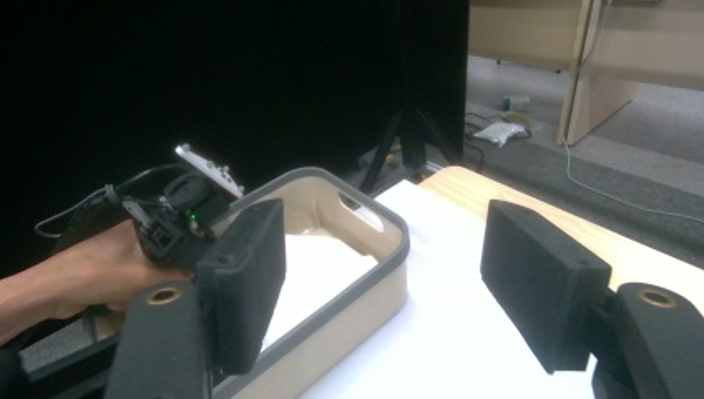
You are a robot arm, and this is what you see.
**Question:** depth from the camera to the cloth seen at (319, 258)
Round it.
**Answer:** 39 cm

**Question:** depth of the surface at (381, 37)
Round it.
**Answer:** 135 cm

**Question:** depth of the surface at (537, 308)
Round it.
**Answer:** 8 cm

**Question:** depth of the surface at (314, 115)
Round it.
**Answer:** 137 cm

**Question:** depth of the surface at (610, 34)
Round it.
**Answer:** 130 cm

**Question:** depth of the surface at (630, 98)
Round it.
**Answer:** 180 cm

